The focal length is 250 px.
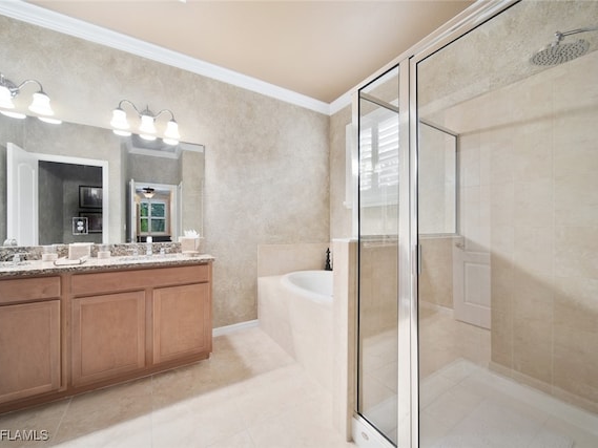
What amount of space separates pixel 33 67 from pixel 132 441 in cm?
269

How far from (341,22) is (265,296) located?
8.49ft

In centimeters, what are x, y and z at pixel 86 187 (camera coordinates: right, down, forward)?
(-174, -30, 216)

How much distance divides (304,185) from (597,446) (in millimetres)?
2957

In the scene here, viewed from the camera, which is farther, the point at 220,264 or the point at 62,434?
the point at 220,264

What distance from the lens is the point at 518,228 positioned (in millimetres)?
1589

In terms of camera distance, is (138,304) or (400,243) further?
(138,304)

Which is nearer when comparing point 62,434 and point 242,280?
point 62,434

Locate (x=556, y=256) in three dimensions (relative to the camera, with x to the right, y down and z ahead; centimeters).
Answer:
(160, 20, 144)

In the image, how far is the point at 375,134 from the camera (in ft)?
4.58

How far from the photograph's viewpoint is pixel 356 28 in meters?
2.01

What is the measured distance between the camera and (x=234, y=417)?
1.52 m

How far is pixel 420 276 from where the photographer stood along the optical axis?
45.7 inches

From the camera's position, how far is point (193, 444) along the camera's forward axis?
52.6 inches

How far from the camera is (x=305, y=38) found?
2.15 meters

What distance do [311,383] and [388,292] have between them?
107 cm

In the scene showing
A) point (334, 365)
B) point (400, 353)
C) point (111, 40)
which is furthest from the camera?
point (111, 40)

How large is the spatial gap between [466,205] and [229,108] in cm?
245

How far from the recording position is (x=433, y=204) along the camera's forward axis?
142 centimetres

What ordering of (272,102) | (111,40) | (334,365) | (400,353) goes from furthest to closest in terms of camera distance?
1. (272,102)
2. (111,40)
3. (334,365)
4. (400,353)

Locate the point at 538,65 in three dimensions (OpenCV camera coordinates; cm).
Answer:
(149, -98, 145)

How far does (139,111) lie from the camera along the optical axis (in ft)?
7.69

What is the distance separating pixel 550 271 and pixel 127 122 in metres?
3.45
